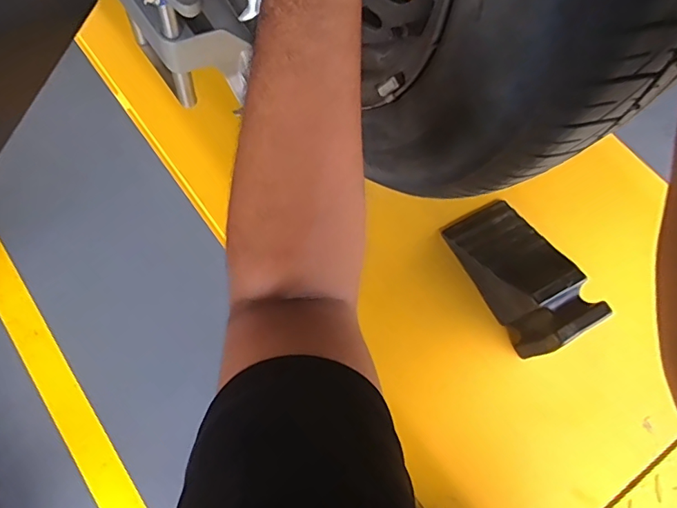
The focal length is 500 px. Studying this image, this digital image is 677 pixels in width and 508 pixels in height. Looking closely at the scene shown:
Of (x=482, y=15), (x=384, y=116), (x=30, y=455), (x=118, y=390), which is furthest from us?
(x=118, y=390)

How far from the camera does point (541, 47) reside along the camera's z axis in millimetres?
264

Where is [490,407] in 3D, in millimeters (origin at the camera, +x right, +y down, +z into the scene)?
(165, 169, 561)

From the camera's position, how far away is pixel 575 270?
55.3 cm

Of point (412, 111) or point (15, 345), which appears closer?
point (412, 111)

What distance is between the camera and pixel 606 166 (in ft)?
2.119

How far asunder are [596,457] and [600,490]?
33 mm

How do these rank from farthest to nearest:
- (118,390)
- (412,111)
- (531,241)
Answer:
1. (118,390)
2. (531,241)
3. (412,111)

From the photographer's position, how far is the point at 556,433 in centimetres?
55.6

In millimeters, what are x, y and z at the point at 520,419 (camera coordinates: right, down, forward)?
(197, 181, 558)

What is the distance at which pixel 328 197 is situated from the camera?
0.294 metres

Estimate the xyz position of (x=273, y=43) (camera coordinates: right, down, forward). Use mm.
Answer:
(-36, -115, 268)

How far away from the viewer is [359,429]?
0.280 m

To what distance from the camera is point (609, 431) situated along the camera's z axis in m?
0.557

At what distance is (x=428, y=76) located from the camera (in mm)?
359

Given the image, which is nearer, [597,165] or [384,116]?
[384,116]

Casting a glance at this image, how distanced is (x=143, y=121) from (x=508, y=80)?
551mm

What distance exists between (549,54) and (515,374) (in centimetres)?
40.0

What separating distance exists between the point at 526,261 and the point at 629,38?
355mm

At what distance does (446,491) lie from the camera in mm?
522

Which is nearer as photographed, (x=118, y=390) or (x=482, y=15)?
(x=482, y=15)

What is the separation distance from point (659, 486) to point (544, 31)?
49.9 cm

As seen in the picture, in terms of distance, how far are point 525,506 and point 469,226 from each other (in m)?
0.307
